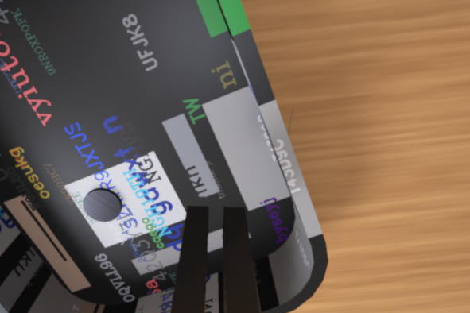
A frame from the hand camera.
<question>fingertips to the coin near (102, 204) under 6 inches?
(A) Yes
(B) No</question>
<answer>(A)</answer>
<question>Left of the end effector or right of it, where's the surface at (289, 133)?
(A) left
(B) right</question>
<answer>(B)</answer>
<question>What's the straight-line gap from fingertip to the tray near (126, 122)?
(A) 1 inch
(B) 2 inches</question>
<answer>(B)</answer>
